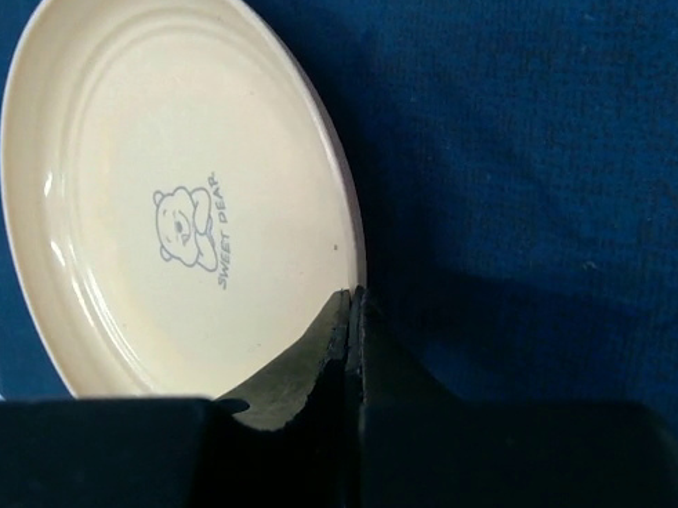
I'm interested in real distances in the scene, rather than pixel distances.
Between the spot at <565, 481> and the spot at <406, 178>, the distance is six inches.
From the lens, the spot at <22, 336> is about thirteen inches away.
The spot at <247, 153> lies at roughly eight inches from the camera.
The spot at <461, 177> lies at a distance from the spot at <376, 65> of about two inches.
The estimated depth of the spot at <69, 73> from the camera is nine inches.
